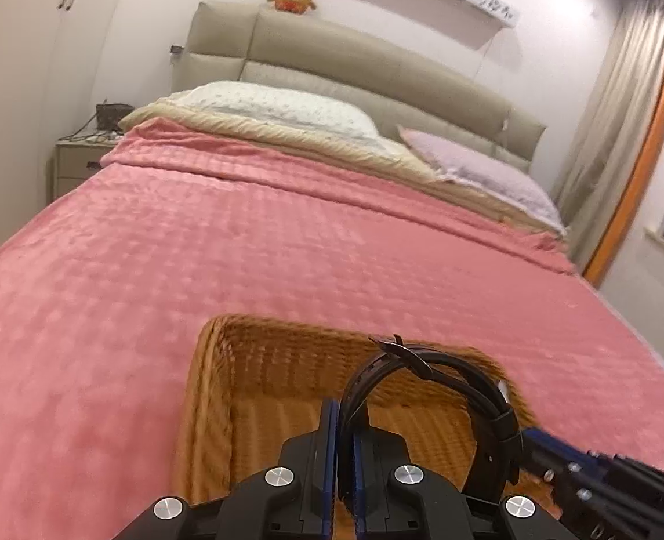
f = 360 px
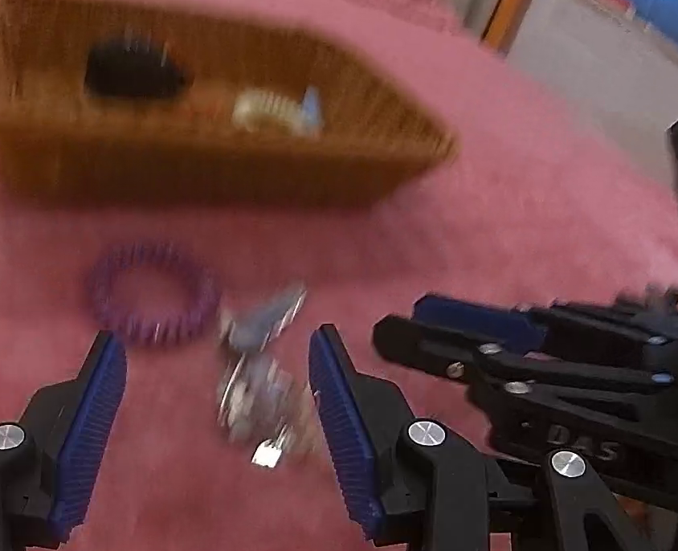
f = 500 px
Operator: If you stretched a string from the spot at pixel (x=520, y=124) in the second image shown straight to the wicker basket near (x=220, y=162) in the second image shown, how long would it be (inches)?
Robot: 25
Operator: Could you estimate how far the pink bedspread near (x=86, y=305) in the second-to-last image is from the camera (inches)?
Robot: 12
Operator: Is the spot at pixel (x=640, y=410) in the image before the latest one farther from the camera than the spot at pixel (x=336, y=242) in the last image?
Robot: yes
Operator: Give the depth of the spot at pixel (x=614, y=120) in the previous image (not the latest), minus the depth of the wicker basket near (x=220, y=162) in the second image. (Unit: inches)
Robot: 52
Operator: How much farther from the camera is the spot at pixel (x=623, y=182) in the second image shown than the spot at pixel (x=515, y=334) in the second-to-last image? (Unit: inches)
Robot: 11
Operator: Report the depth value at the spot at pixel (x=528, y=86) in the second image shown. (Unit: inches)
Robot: 43
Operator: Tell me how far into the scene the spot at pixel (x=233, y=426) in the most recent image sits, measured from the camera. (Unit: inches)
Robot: 7
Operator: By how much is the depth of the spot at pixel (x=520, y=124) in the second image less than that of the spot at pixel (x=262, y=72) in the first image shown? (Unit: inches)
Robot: 25
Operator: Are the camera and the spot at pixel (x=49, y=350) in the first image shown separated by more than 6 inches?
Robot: yes
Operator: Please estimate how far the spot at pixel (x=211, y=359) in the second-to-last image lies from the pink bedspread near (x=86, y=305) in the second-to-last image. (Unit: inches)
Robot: 8
